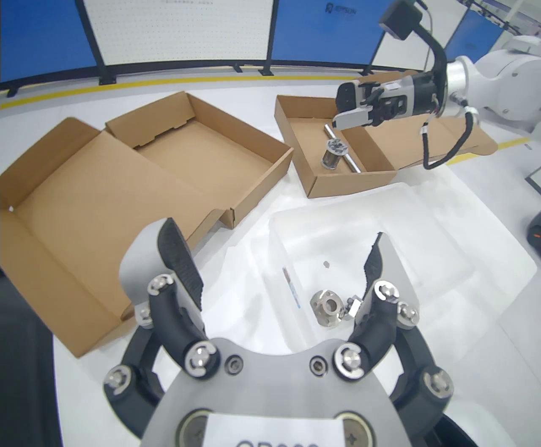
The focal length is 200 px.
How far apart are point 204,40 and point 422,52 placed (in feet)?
8.852

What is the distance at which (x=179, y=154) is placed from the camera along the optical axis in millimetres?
462

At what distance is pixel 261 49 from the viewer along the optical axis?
1672mm

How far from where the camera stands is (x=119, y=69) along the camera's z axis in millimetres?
1387

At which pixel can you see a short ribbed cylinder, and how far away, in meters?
(333,153), 0.465 meters

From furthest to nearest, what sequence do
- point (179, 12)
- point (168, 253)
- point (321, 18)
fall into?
1. point (321, 18)
2. point (179, 12)
3. point (168, 253)

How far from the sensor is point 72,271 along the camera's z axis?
10.77 inches

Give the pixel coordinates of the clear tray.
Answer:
(422, 254)

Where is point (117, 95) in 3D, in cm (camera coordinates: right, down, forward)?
(-99.7, -86.7, 127.7)

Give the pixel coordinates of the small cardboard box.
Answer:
(296, 131)

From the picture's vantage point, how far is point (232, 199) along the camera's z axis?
410 mm

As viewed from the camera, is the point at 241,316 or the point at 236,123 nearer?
the point at 241,316

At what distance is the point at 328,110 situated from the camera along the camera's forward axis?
61.9 cm

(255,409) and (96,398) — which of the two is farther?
(96,398)

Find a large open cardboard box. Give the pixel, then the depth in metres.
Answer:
(203, 156), 0.466 metres

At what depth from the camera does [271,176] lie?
40.5 centimetres

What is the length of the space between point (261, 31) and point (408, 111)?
1920mm

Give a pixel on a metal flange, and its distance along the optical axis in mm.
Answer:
(326,305), 331 mm

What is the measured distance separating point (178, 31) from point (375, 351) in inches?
80.33

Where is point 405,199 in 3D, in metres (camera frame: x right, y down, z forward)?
(0.271, -0.050, 0.386)

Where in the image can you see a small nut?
(353, 305)

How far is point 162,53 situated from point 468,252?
2081 mm

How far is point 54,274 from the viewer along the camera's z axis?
259mm
